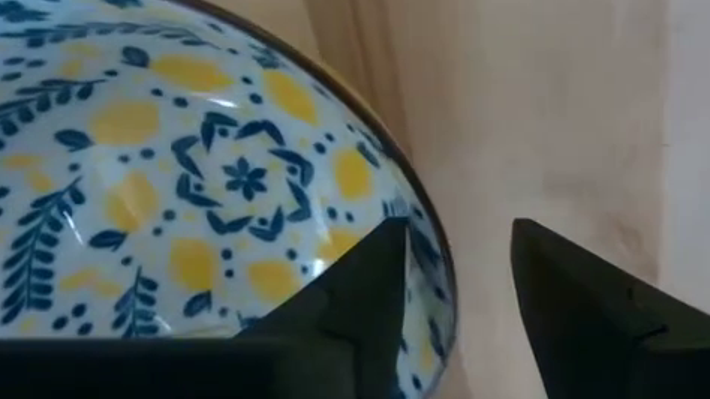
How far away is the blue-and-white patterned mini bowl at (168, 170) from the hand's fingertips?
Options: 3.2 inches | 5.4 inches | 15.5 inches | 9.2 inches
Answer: 3.2 inches
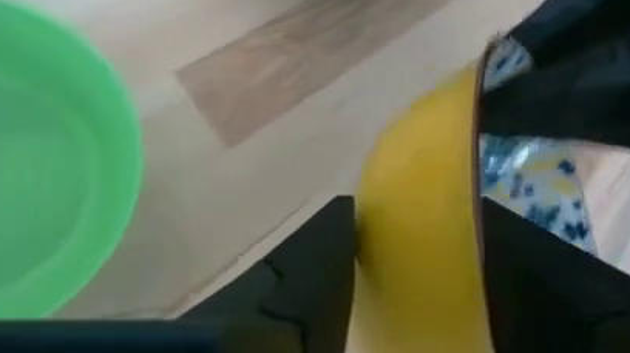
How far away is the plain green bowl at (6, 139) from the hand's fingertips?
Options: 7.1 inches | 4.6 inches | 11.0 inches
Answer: 7.1 inches
